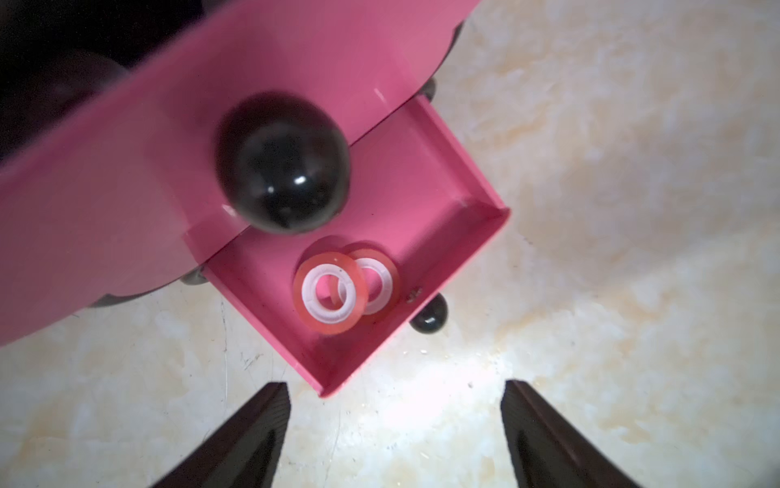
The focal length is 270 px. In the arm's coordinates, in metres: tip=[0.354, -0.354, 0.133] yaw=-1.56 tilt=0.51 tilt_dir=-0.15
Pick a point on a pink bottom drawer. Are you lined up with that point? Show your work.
Pink bottom drawer: pixel (423, 209)
Spot straight below the gripper: (379, 323)
Gap right in the picture ≈ 0.036 m
Gap up in the picture ≈ 0.077 m
Picture right, in the arm's axes = (cos(yaw), sin(yaw)) = (cos(-1.56), sin(-1.56)) = (0.011, -1.000)
Picture up, in the arm's axes = (-sin(yaw), cos(yaw)) = (1.000, 0.011)
Move = gap right · picture right + gap up · picture up = 0.036 · (0.011, -1.000) + 0.077 · (1.000, 0.011) = (0.077, -0.035) m
New position = tip + move = (0.354, -0.354) + (0.077, -0.035) = (0.431, -0.389) m
Distance to move = √(0.077² + (-0.035)²) = 0.085 m
Lined up (within 0.02 m)? 0.085 ≥ 0.02, so no
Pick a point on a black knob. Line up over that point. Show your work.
Black knob: pixel (282, 148)
Spot straight below the gripper: (379, 323)
Gap right in the picture ≈ -0.025 m
Gap up in the picture ≈ 0.066 m
Picture right, in the arm's axes = (cos(yaw), sin(yaw)) = (cos(-1.56), sin(-1.56)) = (0.011, -1.000)
Picture up, in the arm's axes = (-sin(yaw), cos(yaw)) = (1.000, 0.011)
Move = gap right · picture right + gap up · picture up = -0.025 · (0.011, -1.000) + 0.066 · (1.000, 0.011) = (0.066, 0.026) m
New position = tip + move = (0.354, -0.354) + (0.066, 0.026) = (0.420, -0.328) m
Distance to move = √(0.066² + 0.026²) = 0.071 m
Lined up before moving (within 0.02 m)? 0.071 ≥ 0.02, so no
